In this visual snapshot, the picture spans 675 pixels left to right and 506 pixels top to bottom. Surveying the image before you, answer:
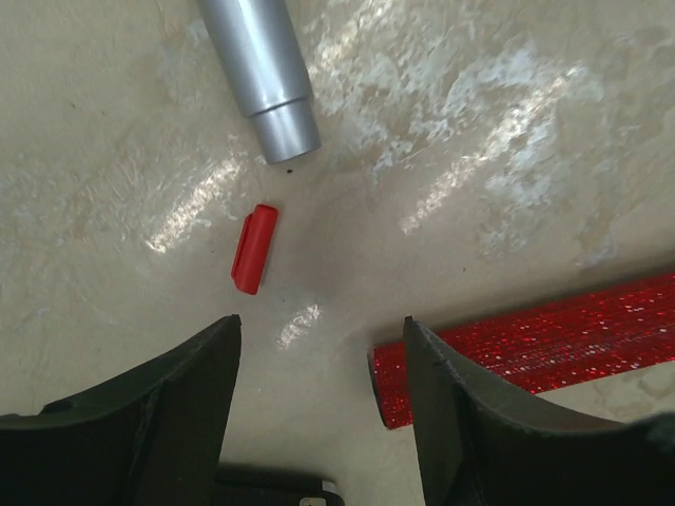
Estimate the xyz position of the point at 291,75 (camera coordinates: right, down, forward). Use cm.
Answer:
(-2.0, -6.8, 15.3)

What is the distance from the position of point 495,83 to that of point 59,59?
0.186m

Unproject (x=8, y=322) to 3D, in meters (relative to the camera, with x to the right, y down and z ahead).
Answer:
(-0.169, 0.033, 0.204)

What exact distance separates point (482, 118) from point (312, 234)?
0.094 metres

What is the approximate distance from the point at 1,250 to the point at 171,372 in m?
0.164

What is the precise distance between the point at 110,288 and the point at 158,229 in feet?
0.133

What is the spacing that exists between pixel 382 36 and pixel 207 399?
0.154 meters

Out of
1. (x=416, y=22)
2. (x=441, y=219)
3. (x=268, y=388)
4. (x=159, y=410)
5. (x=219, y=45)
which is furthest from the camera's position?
(x=268, y=388)

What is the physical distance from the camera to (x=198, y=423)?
105mm

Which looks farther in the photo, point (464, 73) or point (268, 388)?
point (268, 388)

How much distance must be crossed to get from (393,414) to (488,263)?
8.7 cm

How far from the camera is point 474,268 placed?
0.674 ft

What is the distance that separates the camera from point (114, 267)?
198 millimetres

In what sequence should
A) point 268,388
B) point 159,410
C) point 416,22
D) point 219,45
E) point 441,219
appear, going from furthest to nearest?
point 268,388, point 441,219, point 416,22, point 219,45, point 159,410

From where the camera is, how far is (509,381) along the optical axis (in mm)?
181

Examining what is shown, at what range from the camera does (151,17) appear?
0.166 metres

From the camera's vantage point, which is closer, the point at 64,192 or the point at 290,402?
the point at 64,192

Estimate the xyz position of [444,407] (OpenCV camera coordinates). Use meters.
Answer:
(0.023, 0.035, 0.094)

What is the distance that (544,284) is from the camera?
8.26 inches

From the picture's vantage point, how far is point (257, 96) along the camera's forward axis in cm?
15.2

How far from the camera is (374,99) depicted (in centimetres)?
18.0

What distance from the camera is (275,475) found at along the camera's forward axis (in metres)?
0.235

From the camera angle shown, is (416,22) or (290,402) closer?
(416,22)
